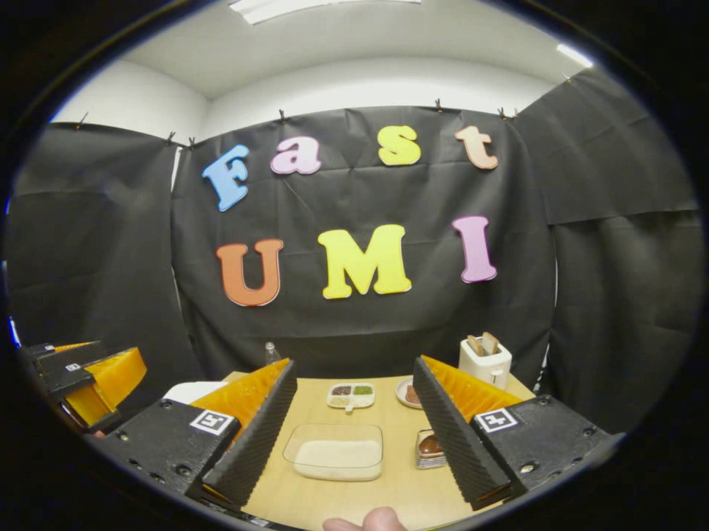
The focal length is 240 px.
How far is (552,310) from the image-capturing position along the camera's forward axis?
86.3 centimetres

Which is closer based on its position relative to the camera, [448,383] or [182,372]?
[448,383]

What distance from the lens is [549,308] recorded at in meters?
0.866

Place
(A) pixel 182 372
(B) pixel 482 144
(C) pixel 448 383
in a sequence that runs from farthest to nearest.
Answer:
(B) pixel 482 144, (A) pixel 182 372, (C) pixel 448 383

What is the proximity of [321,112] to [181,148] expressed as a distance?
753 mm

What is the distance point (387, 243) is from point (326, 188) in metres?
0.376

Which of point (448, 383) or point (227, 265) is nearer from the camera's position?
point (448, 383)

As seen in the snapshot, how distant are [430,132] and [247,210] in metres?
0.989

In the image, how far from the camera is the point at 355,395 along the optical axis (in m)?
0.702

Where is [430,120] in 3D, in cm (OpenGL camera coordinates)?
(40.2, 87.4, -98.4)

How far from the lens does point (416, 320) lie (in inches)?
35.83

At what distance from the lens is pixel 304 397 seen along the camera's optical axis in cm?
70.9

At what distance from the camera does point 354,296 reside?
0.950 m

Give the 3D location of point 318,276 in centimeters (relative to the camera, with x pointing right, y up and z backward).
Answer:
(-14.6, -5.3, -95.9)

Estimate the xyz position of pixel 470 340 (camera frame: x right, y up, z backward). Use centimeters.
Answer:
(39.6, -28.6, -69.9)

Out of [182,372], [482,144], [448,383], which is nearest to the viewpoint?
[448,383]

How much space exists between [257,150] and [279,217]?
43.4 centimetres

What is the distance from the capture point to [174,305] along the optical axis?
0.830 meters

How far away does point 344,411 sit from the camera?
2.046 feet

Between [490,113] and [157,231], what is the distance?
191.5cm

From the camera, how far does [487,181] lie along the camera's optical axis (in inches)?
37.25

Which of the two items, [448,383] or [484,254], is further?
[484,254]

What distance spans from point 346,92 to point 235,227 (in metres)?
1.085
